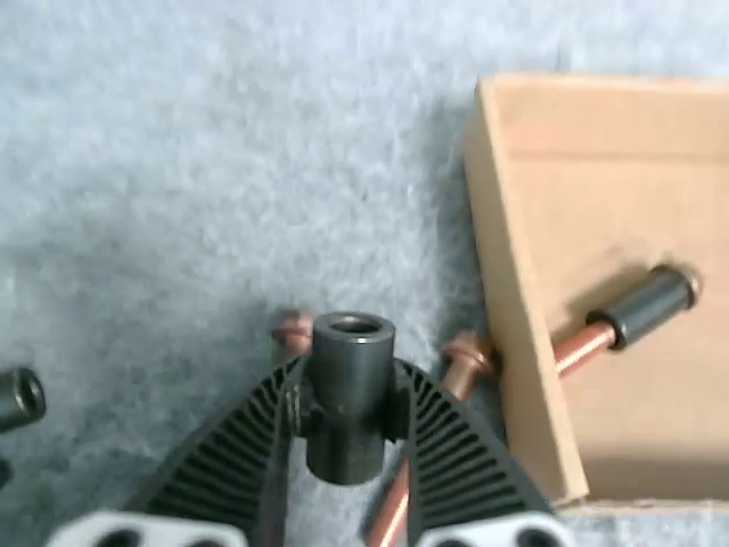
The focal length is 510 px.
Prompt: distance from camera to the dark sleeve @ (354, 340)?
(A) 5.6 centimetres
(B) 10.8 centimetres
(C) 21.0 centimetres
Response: (B)

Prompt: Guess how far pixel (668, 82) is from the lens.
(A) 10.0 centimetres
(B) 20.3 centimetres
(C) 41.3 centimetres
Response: (B)

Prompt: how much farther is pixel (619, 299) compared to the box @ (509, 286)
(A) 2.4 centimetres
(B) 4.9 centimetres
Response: (A)

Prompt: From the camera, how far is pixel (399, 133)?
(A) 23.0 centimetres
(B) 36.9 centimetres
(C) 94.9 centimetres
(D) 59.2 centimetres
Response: (A)

